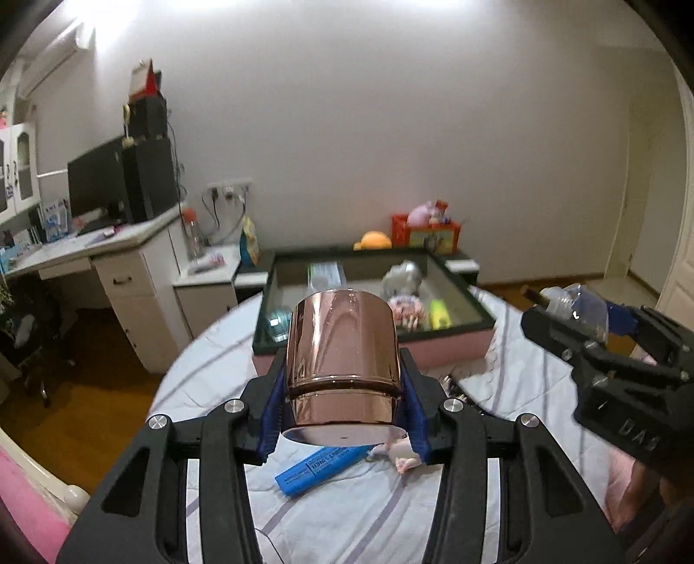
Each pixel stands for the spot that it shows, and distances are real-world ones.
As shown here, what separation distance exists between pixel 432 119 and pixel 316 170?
0.68 m

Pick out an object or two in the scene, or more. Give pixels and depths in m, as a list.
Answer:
- blue bar [325,471]: 0.178 m
- striped bedsheet [512,391]: 0.243 m
- rose-gold metal cup [343,365]: 0.081 m

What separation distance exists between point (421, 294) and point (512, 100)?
5.341ft

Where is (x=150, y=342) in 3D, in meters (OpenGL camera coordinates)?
(-0.876, -0.262, -0.986)

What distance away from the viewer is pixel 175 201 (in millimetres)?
1099

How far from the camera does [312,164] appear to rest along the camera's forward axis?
4.005ft

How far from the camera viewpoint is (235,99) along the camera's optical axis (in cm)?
99.2

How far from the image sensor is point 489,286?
1.73 m

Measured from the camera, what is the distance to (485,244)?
1.56 metres

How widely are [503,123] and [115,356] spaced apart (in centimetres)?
274.2

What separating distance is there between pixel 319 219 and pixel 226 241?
1.683 ft

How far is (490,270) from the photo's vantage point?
1665mm

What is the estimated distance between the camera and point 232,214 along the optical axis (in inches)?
49.85

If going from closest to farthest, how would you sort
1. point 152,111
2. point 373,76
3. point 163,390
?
1. point 163,390
2. point 152,111
3. point 373,76

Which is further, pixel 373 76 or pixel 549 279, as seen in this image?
pixel 549 279

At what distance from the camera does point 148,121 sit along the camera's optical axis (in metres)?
0.76

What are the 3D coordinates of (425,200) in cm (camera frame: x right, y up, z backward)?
(47.3, 47.1, -138.0)

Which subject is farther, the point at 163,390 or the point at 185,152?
the point at 185,152
